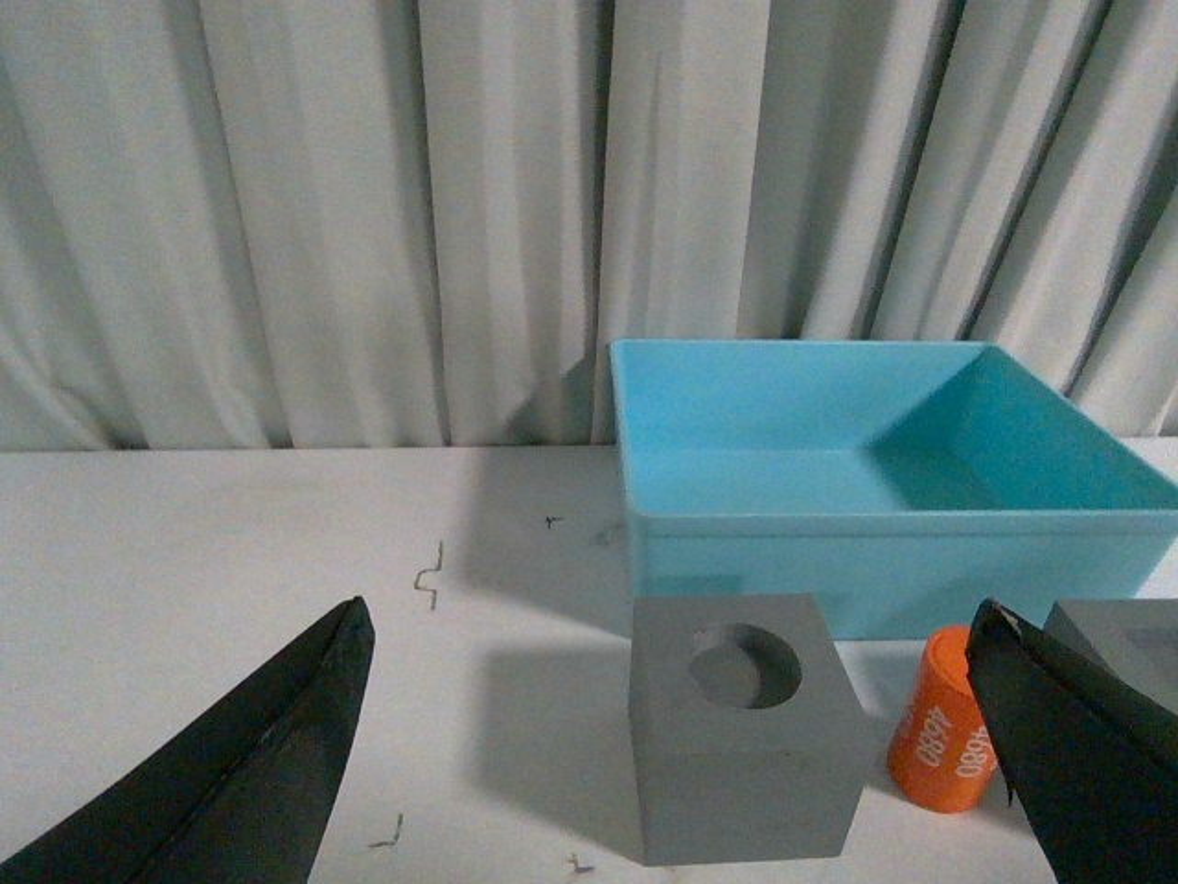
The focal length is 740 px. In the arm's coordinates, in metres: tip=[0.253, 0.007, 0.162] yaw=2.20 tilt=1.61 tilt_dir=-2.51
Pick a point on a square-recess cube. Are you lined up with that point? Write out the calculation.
Square-recess cube: pixel (1134, 636)
Spot straight below the gripper: below the picture
Error right in the picture ≈ 0.243 m
Error up in the picture ≈ 0.173 m
Picture right, in the arm's axes = (cos(yaw), sin(yaw)) = (cos(2.20), sin(2.20)) = (-0.589, 0.808)
Picture up, in the arm's axes = (-sin(yaw), cos(yaw)) = (-0.808, -0.589)
Move = error right × picture right + error up × picture up = 0.243 × (-0.589, 0.808) + 0.173 × (-0.808, -0.589) = (-0.283, 0.094) m
Target = tip + move = (0.253, 0.007) + (-0.283, 0.094) = (-0.030, 0.101) m
Length of the move = √((-0.283)² + 0.094²) = 0.298 m
Lined up (within 0.02 m)? 0.298 ≥ 0.02, so no
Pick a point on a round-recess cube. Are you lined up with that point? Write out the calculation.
Round-recess cube: pixel (746, 767)
Spot straight below the gripper: below the picture
Error right in the picture ≈ 0.060 m
Error up in the picture ≈ 0.120 m
Picture right, in the arm's axes = (cos(yaw), sin(yaw)) = (cos(2.20), sin(2.20)) = (-0.589, 0.808)
Picture up, in the arm's axes = (-sin(yaw), cos(yaw)) = (-0.808, -0.589)
Move = error right × picture right + error up × picture up = 0.060 × (-0.589, 0.808) + 0.120 × (-0.808, -0.589) = (-0.132, -0.022) m
Target = tip + move = (0.253, 0.007) + (-0.132, -0.022) = (0.121, -0.015) m
Length of the move = √((-0.132)² + (-0.022)²) = 0.134 m
Lined up (within 0.02 m)? 0.134 ≥ 0.02, so no
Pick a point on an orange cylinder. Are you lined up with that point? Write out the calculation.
Orange cylinder: pixel (941, 728)
Spot straight below the gripper: below the picture
Error right in the picture ≈ 0.156 m
Error up in the picture ≈ 0.151 m
Picture right, in the arm's axes = (cos(yaw), sin(yaw)) = (cos(2.20), sin(2.20)) = (-0.589, 0.808)
Picture up, in the arm's axes = (-sin(yaw), cos(yaw)) = (-0.808, -0.589)
Move = error right × picture right + error up × picture up = 0.156 × (-0.589, 0.808) + 0.151 × (-0.808, -0.589) = (-0.214, 0.037) m
Target = tip + move = (0.253, 0.007) + (-0.214, 0.037) = (0.039, 0.044) m
Length of the move = √((-0.214)² + 0.037²) = 0.217 m
Lined up (within 0.02 m)? 0.217 ≥ 0.02, so no
